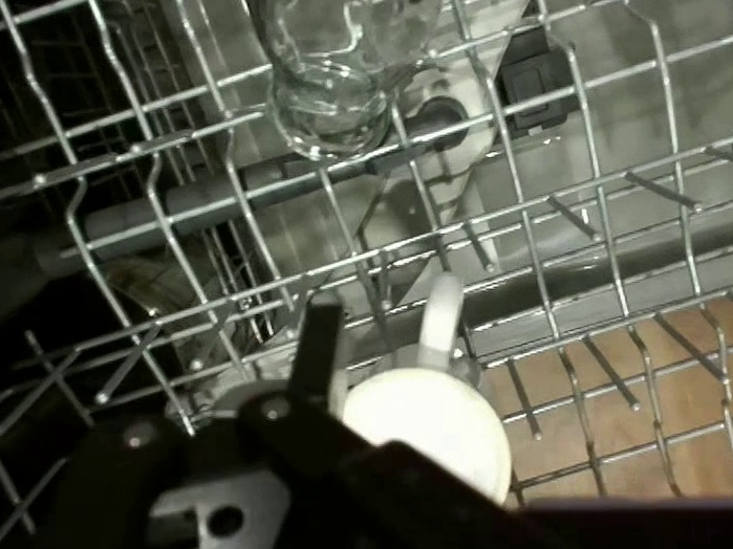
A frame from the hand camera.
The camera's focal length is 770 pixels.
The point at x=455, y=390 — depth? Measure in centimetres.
~32.7 centimetres
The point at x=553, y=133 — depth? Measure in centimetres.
~77.8 centimetres
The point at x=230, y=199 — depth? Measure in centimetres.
~37.6 centimetres
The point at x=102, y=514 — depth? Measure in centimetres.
~9.4 centimetres
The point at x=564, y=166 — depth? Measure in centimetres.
~78.3 centimetres
